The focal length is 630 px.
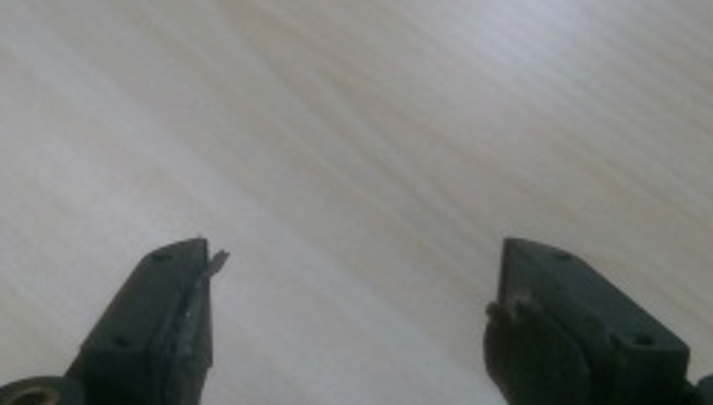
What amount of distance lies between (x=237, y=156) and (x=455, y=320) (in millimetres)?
79

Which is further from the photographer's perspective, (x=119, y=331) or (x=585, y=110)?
(x=585, y=110)

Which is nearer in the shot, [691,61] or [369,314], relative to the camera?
[369,314]

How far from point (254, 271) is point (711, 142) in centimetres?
16.5

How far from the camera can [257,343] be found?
16.2cm

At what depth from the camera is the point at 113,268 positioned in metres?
0.163

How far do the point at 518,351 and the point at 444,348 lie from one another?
8.2 centimetres

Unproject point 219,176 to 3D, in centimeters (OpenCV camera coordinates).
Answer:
(-4.0, -0.7, 18.2)

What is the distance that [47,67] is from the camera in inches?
7.35

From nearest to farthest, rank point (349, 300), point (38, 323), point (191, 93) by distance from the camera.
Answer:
point (38, 323) → point (349, 300) → point (191, 93)

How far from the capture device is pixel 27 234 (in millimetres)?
162

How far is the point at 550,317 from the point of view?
0.277 ft

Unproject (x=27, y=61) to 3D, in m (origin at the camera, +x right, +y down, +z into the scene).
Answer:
(-0.101, -0.043, 0.186)

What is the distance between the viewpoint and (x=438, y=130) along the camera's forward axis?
206 mm

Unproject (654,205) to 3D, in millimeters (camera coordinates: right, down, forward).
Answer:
(95, 1, 210)

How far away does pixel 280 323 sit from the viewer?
0.166 m

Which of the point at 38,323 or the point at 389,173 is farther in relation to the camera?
the point at 389,173

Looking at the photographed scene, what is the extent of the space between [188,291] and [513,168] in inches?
5.70

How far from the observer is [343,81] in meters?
0.207

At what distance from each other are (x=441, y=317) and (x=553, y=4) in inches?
5.31

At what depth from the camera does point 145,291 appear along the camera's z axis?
0.080m

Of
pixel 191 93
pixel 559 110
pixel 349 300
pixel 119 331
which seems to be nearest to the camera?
pixel 119 331

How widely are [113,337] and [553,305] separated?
0.056m
